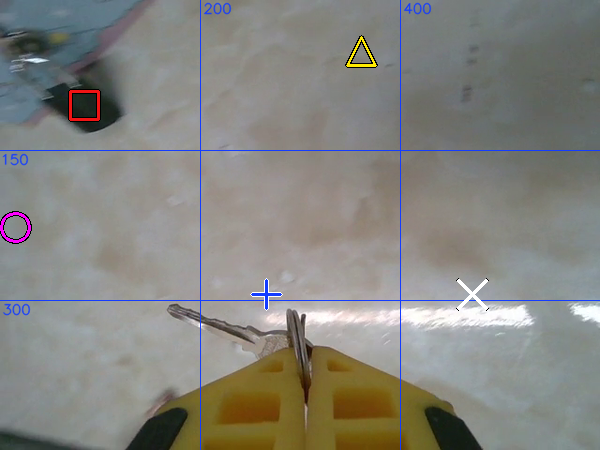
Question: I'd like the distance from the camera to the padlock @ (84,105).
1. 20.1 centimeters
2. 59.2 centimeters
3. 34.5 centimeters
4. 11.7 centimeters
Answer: 1

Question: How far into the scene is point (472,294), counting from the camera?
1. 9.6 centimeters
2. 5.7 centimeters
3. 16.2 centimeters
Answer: 3

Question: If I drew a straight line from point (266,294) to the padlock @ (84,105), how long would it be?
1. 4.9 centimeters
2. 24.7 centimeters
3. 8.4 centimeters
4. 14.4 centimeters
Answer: 4

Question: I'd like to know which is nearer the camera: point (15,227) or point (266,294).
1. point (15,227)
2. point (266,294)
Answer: 2

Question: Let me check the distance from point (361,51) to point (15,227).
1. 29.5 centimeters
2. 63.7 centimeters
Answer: 1

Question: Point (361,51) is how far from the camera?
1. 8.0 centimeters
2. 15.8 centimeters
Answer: 2

